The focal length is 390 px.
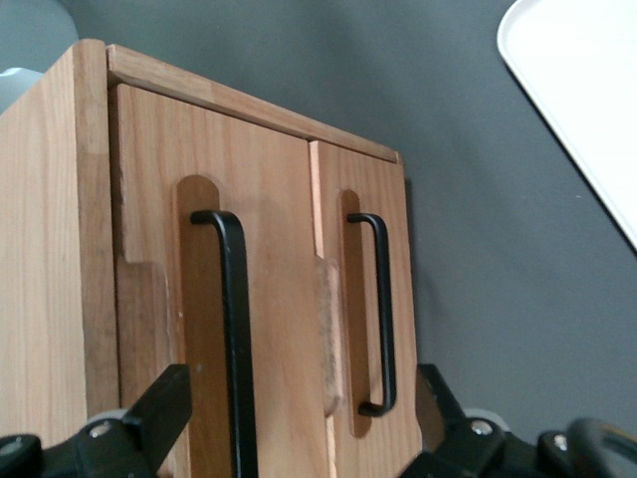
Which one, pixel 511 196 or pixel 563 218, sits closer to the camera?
pixel 563 218

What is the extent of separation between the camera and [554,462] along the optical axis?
0.278ft

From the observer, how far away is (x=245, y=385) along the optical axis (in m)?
0.196

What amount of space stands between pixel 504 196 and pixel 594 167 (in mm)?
76

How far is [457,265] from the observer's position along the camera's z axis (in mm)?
401

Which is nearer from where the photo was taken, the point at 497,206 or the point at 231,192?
the point at 231,192

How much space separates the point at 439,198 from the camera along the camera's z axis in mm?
411

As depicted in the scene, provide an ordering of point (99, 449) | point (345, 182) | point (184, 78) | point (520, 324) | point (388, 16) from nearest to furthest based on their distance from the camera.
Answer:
point (99, 449) < point (184, 78) < point (345, 182) < point (520, 324) < point (388, 16)

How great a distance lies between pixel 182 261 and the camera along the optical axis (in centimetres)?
20.3

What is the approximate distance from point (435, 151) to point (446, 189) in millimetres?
43

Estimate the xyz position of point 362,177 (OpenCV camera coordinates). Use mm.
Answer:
(36, -56, 350)

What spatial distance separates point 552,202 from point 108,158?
35.3cm

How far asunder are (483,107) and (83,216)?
0.363m

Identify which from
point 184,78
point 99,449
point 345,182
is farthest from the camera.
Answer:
point 345,182

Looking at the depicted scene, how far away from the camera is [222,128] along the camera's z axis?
234 millimetres

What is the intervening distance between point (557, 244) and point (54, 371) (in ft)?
1.263

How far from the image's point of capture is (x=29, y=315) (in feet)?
0.688

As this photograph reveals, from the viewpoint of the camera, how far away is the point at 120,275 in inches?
7.10

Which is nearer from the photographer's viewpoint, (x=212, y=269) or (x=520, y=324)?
(x=212, y=269)

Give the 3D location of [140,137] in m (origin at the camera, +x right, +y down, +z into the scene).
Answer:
(-0.092, -0.051, 0.193)

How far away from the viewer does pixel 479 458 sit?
0.081 meters

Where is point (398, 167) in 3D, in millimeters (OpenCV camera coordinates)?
(80, -76, 406)

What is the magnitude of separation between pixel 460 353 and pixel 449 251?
0.350 feet
